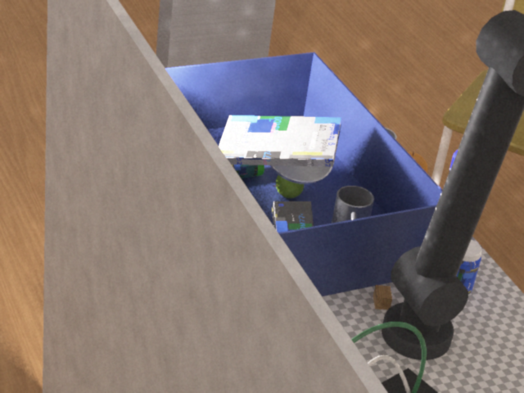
- Give the 3D distance separating the block at 382,297 and the book at 281,140.
A) 0.40 m B) 2.09 m C) 0.69 m D) 1.20 m
- A
- Give the 3D distance separating the point at 385,179 and the point at 312,170.
A) 0.51 m B) 0.08 m C) 0.28 m D) 0.15 m
- D
- Give the 3D distance separating the point at 484,258 and the point at 239,159.
A) 0.53 m B) 1.05 m
- A
- Give the 3D distance separating the point at 371,100 and the point at 410,262.
A) 3.90 m B) 2.53 m
- B
- Guess how far the block at 382,297 is from the lens.
A) 2.15 m B) 1.19 m
- A
- What depth does the camera see the book at 281,140 at?
A) 2.33 m B) 0.50 m C) 1.39 m D) 0.83 m
- A
- Depth estimate for the point at 312,170, please.
A) 1.50 m B) 2.40 m C) 3.83 m
- B
- Checking: how far is the point at 484,258 from my camera right now?
A) 1.14 m B) 4.75 m C) 2.33 m
- C
